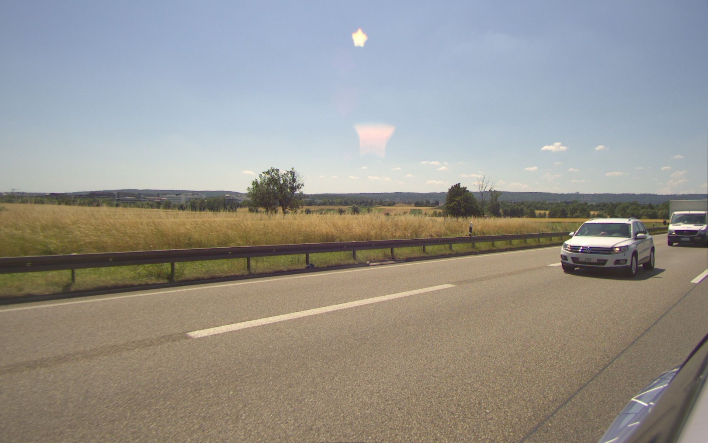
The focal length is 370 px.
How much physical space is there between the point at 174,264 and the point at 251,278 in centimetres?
235

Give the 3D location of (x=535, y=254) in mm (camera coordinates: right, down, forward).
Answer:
(8295, 1586, 16329)

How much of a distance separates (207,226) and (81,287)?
24.0ft

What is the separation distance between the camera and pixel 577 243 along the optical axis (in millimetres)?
10750

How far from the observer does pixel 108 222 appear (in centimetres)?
1217

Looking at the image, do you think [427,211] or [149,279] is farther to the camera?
[427,211]

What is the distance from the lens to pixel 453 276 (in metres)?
9.82

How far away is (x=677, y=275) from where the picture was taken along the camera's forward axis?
32.9ft

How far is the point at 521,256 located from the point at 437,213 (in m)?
7.18

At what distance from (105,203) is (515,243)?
792 inches

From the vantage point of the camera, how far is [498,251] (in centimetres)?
1773

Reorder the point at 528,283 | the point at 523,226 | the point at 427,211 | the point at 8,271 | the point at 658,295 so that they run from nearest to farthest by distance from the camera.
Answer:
the point at 8,271
the point at 658,295
the point at 528,283
the point at 427,211
the point at 523,226

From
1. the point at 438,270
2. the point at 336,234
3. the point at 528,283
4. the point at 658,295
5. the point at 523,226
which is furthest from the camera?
the point at 523,226

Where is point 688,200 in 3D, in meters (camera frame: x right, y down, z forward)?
(23.15, -1.09, 24.97)

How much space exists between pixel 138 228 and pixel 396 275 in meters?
8.69

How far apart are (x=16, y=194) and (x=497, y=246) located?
20420 millimetres

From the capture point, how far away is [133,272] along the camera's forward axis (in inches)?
344

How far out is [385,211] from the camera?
64.7 feet

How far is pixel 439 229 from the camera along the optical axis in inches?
850

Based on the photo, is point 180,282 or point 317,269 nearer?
point 180,282

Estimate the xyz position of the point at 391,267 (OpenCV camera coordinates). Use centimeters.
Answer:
(136, 156, 1192)

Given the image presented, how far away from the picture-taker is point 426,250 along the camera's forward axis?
50.7ft
